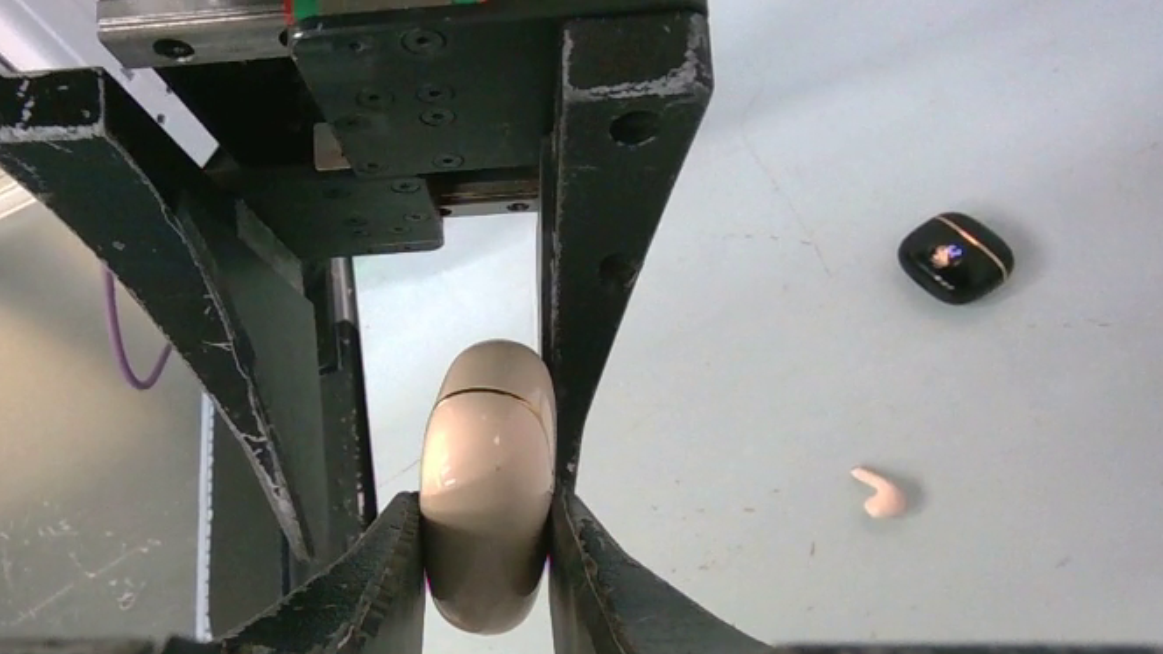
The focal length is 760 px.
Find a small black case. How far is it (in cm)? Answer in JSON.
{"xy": [953, 251], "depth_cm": 40.6}
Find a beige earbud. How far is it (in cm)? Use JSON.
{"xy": [887, 504], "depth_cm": 37.6}
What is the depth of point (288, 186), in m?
0.16
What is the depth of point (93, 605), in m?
0.54
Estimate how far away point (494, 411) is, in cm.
12.5
